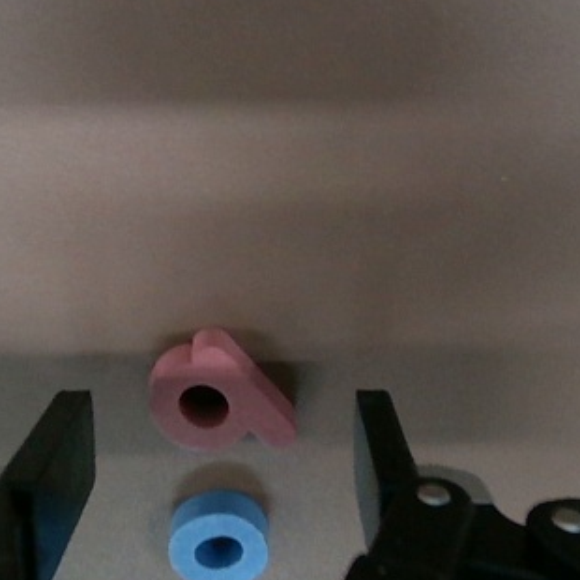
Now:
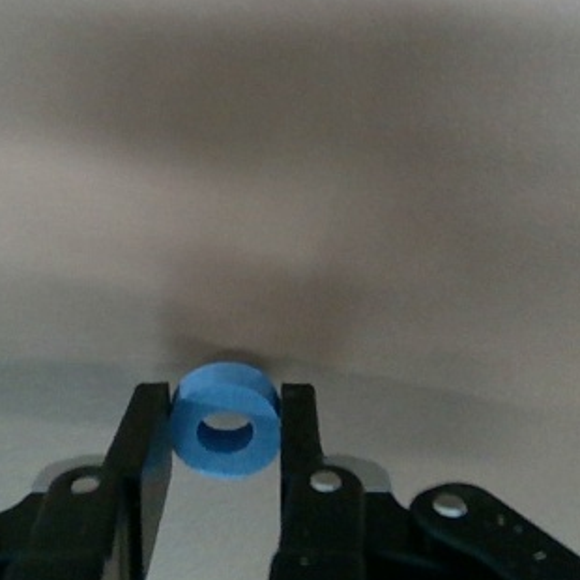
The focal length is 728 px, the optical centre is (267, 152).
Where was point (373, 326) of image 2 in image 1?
[315, 433]
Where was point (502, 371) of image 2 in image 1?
[446, 445]
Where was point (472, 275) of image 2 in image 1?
[392, 372]
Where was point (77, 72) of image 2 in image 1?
out of view
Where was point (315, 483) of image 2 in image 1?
on the gripper
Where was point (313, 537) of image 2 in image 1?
on the gripper
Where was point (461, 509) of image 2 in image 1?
on the gripper
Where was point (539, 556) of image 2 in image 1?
on the gripper
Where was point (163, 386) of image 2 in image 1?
on the gripper
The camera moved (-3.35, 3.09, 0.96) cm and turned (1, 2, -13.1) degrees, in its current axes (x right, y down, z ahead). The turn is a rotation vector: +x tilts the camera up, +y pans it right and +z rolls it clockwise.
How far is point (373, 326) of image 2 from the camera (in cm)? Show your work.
Same point in image 1: (315, 433)
Lens distortion: small
With the camera's turn undone = (315, 433) rotated by (-1, -2, 13.1) degrees = (223, 448)
Parallax in x = 223 - 373 = -150 px
Pixels from centre = 223 - 267 = -44 px
Depth = (focal length * move right - pixels from centre * move ahead) / parallax = (728 * (-3.35) - (-44) * 0.96) / (-150) = (-2438.8 - (-42.24)) / (-150) = -2396.56 / (-150) = 16.0 cm
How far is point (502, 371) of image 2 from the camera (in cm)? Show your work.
Same point in image 1: (446, 445)
Lens distortion: small
With the camera's turn undone = (446, 445) rotated by (-1, -2, 13.1) degrees = (348, 488)
Parallax in x = 348 - 502 = -154 px
Pixels from centre = 348 - 267 = 81 px
Depth = (focal length * move right - pixels from centre * move ahead) / parallax = (728 * (-3.35) - 81 * 0.96) / (-154) = (-2438.8 - 77.76) / (-154) = -2516.56 / (-154) = 16.3 cm
